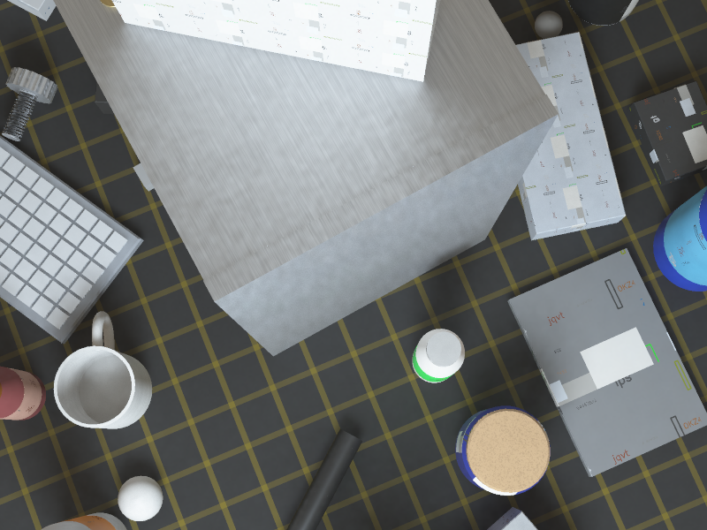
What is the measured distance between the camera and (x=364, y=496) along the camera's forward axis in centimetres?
107.6

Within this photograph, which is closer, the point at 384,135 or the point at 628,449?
the point at 384,135

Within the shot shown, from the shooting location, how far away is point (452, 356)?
3.136 feet

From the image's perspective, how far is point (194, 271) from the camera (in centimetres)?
111.4

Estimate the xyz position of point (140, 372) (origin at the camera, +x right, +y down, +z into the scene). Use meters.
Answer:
(-0.204, 0.103, 1.053)

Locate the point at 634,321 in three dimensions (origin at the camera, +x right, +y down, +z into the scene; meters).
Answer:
(0.278, 0.056, 1.089)

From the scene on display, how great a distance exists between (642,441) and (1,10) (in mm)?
793

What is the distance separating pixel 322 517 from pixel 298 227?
18.26 inches

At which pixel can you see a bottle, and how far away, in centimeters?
(438, 355), 95.6 centimeters

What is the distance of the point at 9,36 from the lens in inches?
45.51

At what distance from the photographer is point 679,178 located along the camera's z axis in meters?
1.115

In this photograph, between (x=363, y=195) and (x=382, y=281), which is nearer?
(x=363, y=195)

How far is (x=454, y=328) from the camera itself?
1.102 metres

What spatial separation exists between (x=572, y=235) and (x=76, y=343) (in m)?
0.512

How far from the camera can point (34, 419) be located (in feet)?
3.582

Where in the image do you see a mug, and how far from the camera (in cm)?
(102, 382), 109.3 cm

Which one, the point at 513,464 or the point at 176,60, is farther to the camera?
the point at 513,464

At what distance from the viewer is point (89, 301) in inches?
43.15

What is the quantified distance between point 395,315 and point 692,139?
0.346 meters
